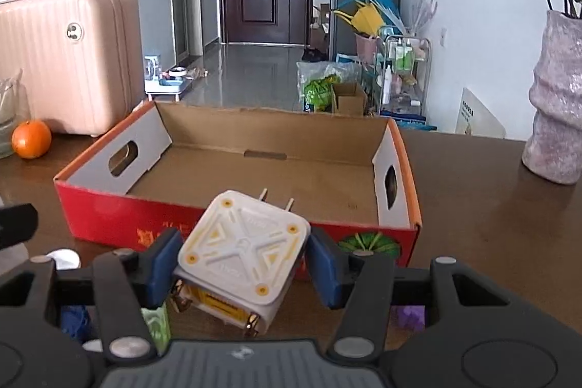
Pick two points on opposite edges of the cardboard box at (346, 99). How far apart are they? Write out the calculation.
Actual size ≈ 20.2 cm
Edges: (333, 99), (367, 100)
Size in pixels = sqrt((367 - 333)^2 + (100 - 99)^2) = 34 px
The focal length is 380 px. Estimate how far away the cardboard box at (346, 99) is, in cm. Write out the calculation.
Depth = focal length * actual size / size in pixels = 380 * 20.2 / 34 = 225.8 cm
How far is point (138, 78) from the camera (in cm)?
63.2
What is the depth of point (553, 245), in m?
0.316
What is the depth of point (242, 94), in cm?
316.5
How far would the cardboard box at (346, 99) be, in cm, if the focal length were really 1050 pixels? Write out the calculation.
Depth = focal length * actual size / size in pixels = 1050 * 20.2 / 34 = 623.8 cm
